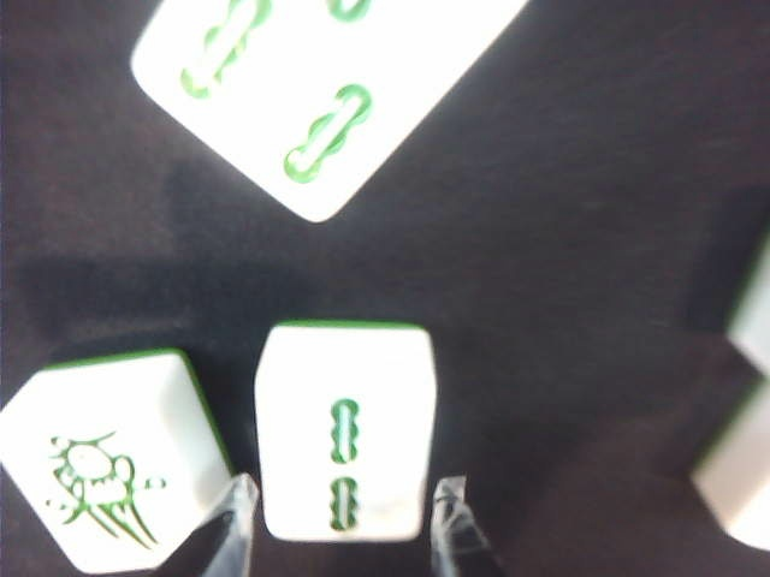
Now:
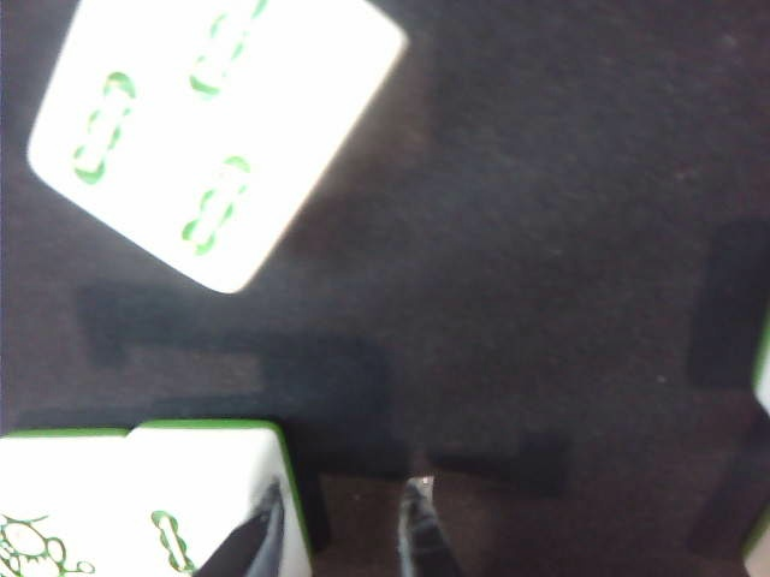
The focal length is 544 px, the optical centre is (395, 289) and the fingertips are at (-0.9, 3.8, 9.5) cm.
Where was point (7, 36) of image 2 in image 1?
out of view
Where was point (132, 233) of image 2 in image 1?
[230, 155]
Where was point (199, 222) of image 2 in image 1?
[305, 149]
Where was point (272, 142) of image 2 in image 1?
[397, 74]
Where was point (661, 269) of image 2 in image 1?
[679, 225]
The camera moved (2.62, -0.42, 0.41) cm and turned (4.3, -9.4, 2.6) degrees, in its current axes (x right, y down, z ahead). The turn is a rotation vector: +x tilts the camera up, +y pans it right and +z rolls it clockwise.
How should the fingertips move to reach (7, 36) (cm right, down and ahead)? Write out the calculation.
In image 1: out of view, so can't triangulate
Depth by eye ≈ 8.8 cm
Right of the camera = (x − centre x) × depth / focal length = (7 − 395) × 8.8 / 544 = -6.3 cm
Down from the camera = (y − centre y) × depth / focal length = (36 − 289) × 8.8 / 544 = -4.1 cm
From the fingertips = (right, down, depth) − fingertips = (-6.3, -4.1, 8.8) − (-0.9, 3.8, 9.5) = (-5.4, -7.9, -0.7) cm
Would closing now pinch that exact spot? no
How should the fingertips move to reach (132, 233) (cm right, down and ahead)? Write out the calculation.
In image 1: (230, 155)
Lens distortion: small
Without the rotation = (230, 155) rotated by (-4.3, 9.4, -2.6) degrees = (321, 207)
Parallax in x = 321 − 132 = 189 px
Pixels from centre = 321 − 395 = -74 px
Depth = (focal length × move right − pixels from centre × move ahead) / parallax = (544 × 2.62 − (-74) × 0.41) / 189 = (1425.28 − (-30.34)) / 189 = 1455.62 / 189 = 7.7 cm
Right of the camera = (x − centre x) × depth / focal length = (132 − 395) × 7.7 / 544 = -3.7 cm
Down from the camera = (y − centre y) × depth / focal length = (233 − 289) × 7.7 / 544 = -0.8 cm
From the fingertips = (right, down, depth) − fingertips = (-3.7, -0.8, 7.7) − (-0.9, 3.8, 9.5) = (-2.8, -4.6, -1.8) cm
Would closing now pinch that exact spot? no
